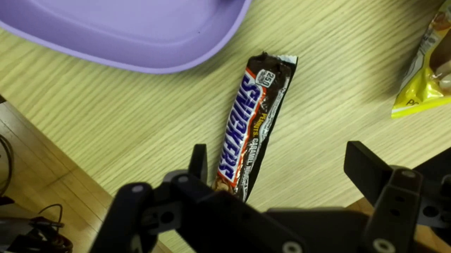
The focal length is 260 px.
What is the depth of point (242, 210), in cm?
8.5
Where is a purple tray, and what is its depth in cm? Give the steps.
Location: (151, 69)
Edges: (20, 37), (232, 37)
Apparent size = 232 − 20 = 212 px
Real size ≈ 12.7 cm
Depth = focal length × real size / apparent size = 260 × 12.7 / 212 = 15.6 cm
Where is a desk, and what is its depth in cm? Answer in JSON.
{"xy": [327, 88], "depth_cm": 20.4}
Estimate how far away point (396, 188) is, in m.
0.097
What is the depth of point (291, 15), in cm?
18.5
